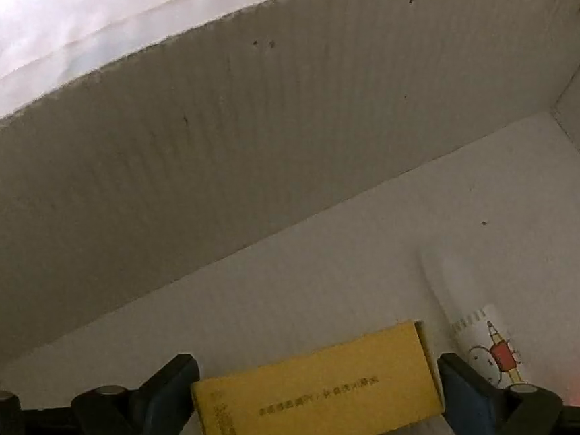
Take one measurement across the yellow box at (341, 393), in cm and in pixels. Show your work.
Actual size ≈ 6.7 cm
Opposite edges: (204, 433), (432, 368)
Size in pixels = sqrt((432 - 204)^2 + (433 - 368)^2) = 237 px
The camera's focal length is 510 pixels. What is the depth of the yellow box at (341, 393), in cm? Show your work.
Distance = focal length * actual size / size in pixels = 510 * 6.7 / 237 = 14.4 cm
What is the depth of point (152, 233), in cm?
14.4
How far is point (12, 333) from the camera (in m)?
0.143
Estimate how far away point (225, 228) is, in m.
0.165
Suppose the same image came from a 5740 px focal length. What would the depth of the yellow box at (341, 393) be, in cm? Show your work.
Distance = focal length * actual size / size in pixels = 5740 * 6.7 / 237 = 162.3 cm
